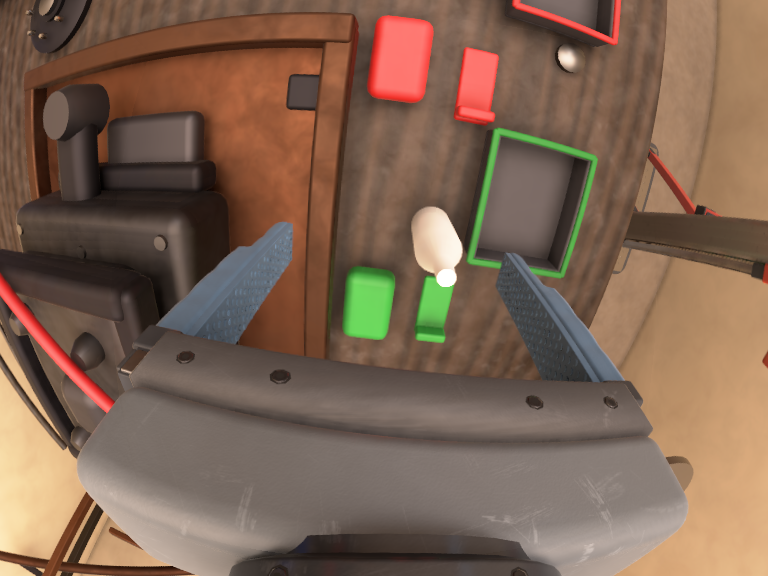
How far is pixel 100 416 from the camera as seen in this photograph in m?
0.442

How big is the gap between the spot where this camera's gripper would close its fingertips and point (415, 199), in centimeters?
41.2

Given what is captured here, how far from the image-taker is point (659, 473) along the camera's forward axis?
0.052 metres

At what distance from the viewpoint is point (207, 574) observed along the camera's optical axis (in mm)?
53

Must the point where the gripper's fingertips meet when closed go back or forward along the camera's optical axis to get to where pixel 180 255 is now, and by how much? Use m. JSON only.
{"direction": "forward", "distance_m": 0.198}

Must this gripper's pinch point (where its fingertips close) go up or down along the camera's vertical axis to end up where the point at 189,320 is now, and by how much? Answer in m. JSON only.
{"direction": "down", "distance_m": 0.031}

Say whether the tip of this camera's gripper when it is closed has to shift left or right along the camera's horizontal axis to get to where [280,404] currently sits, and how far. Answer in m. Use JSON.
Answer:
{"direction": "left", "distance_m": 0.029}

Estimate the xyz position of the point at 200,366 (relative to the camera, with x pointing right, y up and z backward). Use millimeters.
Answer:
(-41, -18, -70)

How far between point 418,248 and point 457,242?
0.056 metres

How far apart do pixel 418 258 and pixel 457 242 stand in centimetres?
6.0

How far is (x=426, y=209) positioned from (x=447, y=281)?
20.8cm

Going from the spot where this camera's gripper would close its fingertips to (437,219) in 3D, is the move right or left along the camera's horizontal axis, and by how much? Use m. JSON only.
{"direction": "right", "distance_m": 0.074}

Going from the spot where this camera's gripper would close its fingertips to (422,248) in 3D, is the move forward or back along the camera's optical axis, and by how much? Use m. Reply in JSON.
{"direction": "forward", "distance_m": 0.271}

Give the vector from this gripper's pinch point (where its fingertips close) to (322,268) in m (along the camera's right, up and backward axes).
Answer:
(-0.110, 0.012, -0.360)

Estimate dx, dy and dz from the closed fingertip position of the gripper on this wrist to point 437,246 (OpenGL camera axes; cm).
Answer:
(6.3, 3.6, -25.3)

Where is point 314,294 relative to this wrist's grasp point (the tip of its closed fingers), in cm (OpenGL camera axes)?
(-12.8, -3.1, -38.3)

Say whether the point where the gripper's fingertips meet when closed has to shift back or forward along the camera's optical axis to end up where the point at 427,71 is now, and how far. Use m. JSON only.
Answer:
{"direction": "forward", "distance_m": 0.250}

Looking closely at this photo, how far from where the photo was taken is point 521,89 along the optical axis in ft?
1.614

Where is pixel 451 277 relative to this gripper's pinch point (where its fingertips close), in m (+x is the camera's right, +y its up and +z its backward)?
(0.074, -0.007, -0.211)

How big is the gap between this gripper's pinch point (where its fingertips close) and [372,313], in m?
0.437
